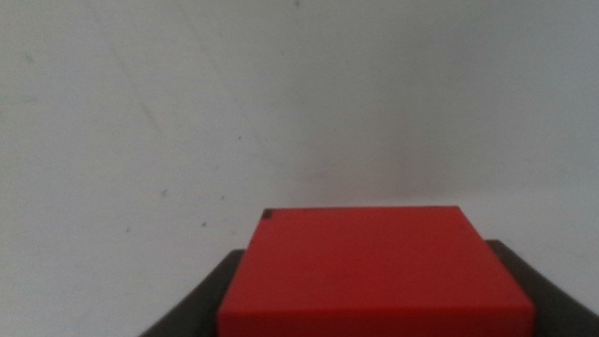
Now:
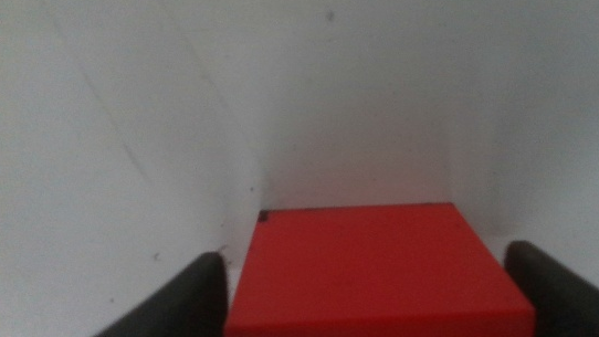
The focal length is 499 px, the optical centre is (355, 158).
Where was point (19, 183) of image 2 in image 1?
[57, 134]
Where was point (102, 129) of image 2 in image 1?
[123, 91]
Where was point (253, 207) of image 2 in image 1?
[240, 152]
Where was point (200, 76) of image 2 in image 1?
[199, 49]
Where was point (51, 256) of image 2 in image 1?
[80, 193]
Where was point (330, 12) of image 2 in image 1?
[297, 0]
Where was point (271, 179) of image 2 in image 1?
[253, 130]
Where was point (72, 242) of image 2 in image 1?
[97, 182]
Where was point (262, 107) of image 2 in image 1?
[246, 73]
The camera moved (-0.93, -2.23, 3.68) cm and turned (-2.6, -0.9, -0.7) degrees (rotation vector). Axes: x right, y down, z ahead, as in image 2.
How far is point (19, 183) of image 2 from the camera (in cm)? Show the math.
Same point in image 1: (57, 134)
Lens distortion: small
Corrected for the turn = (57, 134) rotated by (2.6, 0.9, 0.7) degrees = (67, 108)
Disparity in y = 108 - 183 = -75 px
Pixels from centre = 108 - 158 = -50 px
Depth = (focal length · move down - pixels from centre · move ahead) / disparity = (499 · (-2.23) - (-50) · 3.68) / (-75) = (-1112.77 - (-184)) / (-75) = -928.77 / (-75) = 12.4 cm
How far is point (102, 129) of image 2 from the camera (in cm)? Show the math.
Same point in image 1: (123, 91)
Lens distortion: small
Corrected for the turn = (123, 91) rotated by (2.6, 0.9, 0.7) degrees = (132, 66)
Disparity in y = 66 - 129 = -63 px
Pixels from centre = 66 - 158 = -92 px
Depth = (focal length · move down - pixels from centre · move ahead) / disparity = (499 · (-2.23) - (-92) · 3.68) / (-63) = (-1112.77 - (-338.56)) / (-63) = -774.21 / (-63) = 12.3 cm
